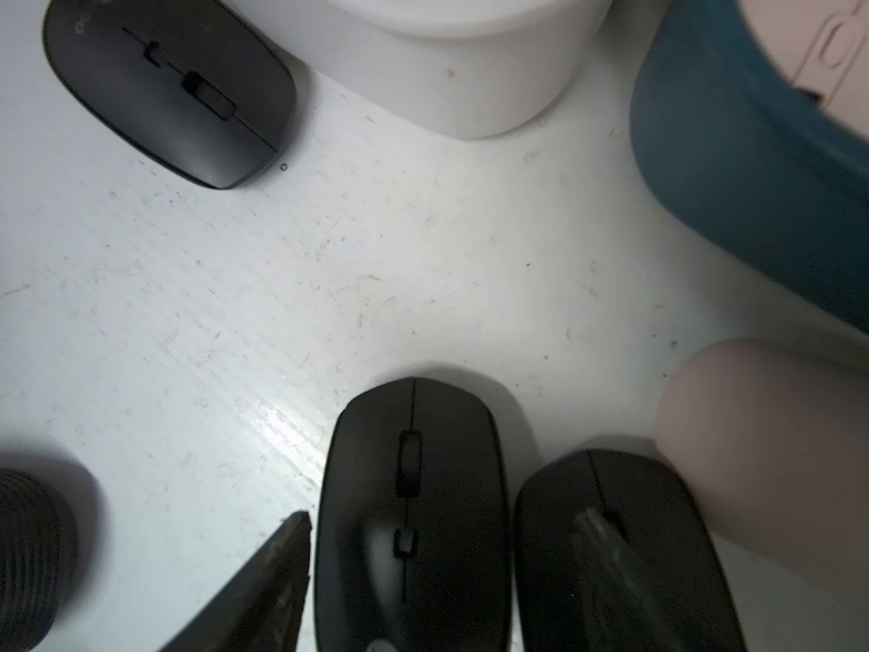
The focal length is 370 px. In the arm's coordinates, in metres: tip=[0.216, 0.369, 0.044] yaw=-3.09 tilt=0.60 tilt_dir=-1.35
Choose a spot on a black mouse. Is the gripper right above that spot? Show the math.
Black mouse: pixel (412, 497)
Going straight down, the gripper lands at: (447, 523)
Gap right in the picture ≈ -0.011 m
Gap up in the picture ≈ 0.007 m
Picture right, in the arm's axes = (cos(yaw), sin(yaw)) = (cos(-3.09), sin(-3.09)) = (-0.999, -0.052)
Picture up, in the arm's axes = (-sin(yaw), cos(yaw)) = (0.052, -0.999)
Move = gap right × picture right + gap up × picture up = -0.011 × (-0.999, -0.052) + 0.007 × (0.052, -0.999) = (0.011, -0.006) m
Target = tip + move = (0.216, 0.369) + (0.011, -0.006) = (0.227, 0.363) m
Distance to move = √(0.011² + (-0.006)²) = 0.013 m
Lined up (within 0.02 m)? 0.013 < 0.02, so yes
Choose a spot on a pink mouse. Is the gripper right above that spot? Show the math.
Pink mouse: pixel (806, 450)
Going straight down, the gripper lands at: (447, 523)
Gap right in the picture ≈ 0.090 m
Gap up in the picture ≈ 0.021 m
Picture right, in the arm's axes = (cos(yaw), sin(yaw)) = (cos(-3.09), sin(-3.09)) = (-0.999, -0.052)
Picture up, in the arm's axes = (-sin(yaw), cos(yaw)) = (0.052, -0.999)
Move = gap right × picture right + gap up × picture up = 0.090 × (-0.999, -0.052) + 0.021 × (0.052, -0.999) = (-0.089, -0.026) m
Target = tip + move = (0.216, 0.369) + (-0.089, -0.026) = (0.127, 0.343) m
Distance to move = √((-0.089)² + (-0.026)²) = 0.093 m
Lined up (within 0.02 m)? 0.093 ≥ 0.02, so no
